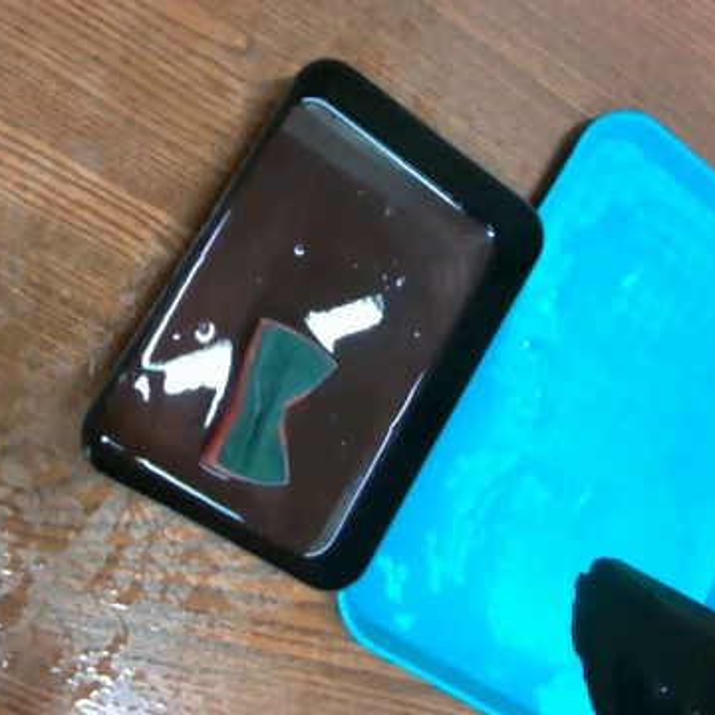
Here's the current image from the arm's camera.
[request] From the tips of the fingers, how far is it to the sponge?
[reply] Approximately 31.1 cm
